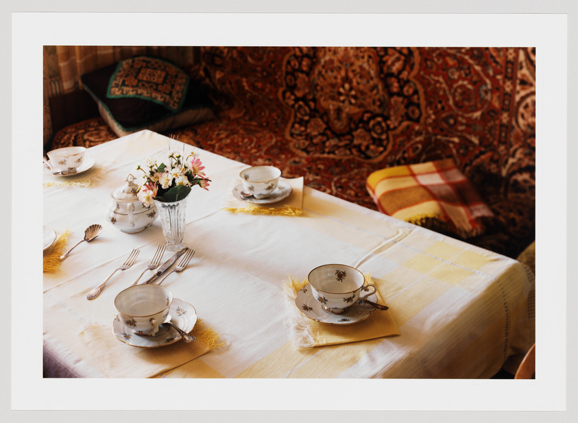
> Looking at this photo, what's the depth of the spot at pixel 461,209? Tell me briefly.
Somewhere near 7.9 feet.
> Is the fringed yellow placemat at 145,358 set back farther from the camera than the flower bouquet?
No
> ok so the yellow and red plaid blanket at 430,197 and the embroidered cushion at 146,96, which one is further away from the camera in this shot
Answer in a sentence.
That's the embroidered cushion.
> Distance to the spot at pixel 75,115 exceeds distance to the teacup at 338,286 by how much? Tell me briefly.
Close to 5.8 feet.
> How much distance lies between the flower bouquet at 171,178 and the yellow and red plaid blanket at 430,197, point to point? Tell me briefly.
Approximately 3.9 feet.
> Does the saucer at 164,330 sit beyond the 2 feet mark from the camera?
Yes
